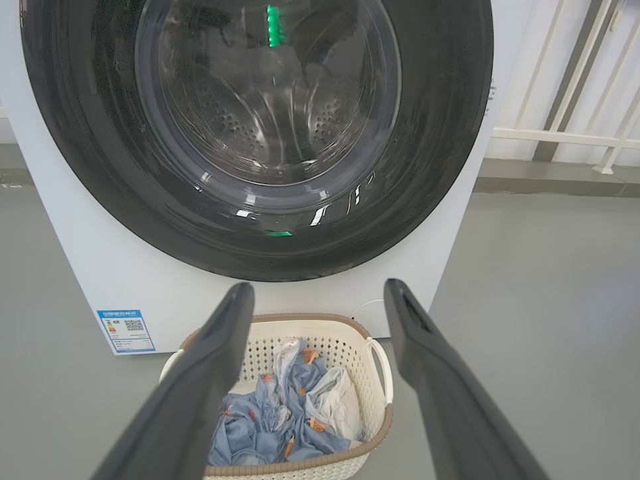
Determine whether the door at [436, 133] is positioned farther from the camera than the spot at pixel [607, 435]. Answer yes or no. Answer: no
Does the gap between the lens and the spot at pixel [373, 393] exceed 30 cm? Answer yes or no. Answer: yes
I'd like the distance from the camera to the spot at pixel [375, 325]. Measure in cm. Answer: 60.9
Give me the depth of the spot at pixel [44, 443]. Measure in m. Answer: 0.454
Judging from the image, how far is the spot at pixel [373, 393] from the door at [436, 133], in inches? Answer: 13.7
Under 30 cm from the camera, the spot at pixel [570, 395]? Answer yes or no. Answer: no
